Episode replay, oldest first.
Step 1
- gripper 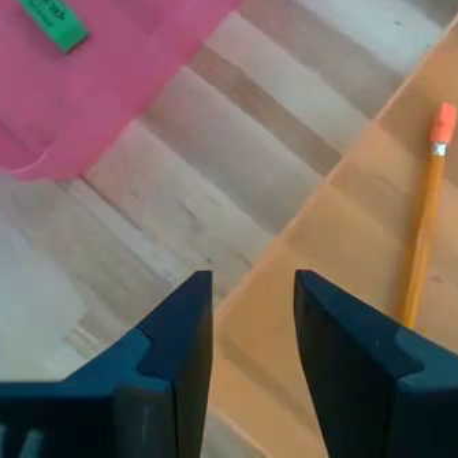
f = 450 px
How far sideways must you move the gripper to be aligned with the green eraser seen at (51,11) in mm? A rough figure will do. left 106
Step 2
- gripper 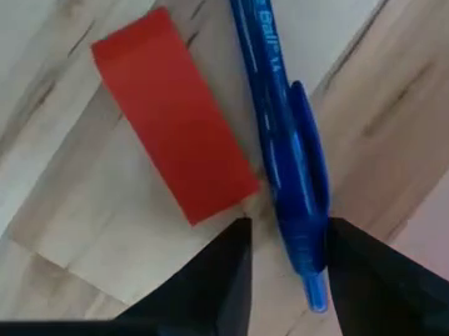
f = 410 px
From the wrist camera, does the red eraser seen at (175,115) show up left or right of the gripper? left
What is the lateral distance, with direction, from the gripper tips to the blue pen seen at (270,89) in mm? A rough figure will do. left 7
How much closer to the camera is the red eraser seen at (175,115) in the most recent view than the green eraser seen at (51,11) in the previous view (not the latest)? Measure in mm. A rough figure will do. 155
